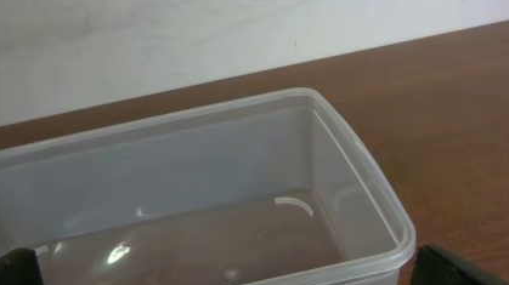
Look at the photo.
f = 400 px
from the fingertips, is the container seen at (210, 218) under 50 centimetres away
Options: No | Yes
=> Yes
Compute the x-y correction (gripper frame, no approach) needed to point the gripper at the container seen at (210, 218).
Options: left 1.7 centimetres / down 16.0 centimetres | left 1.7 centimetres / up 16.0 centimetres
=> left 1.7 centimetres / down 16.0 centimetres
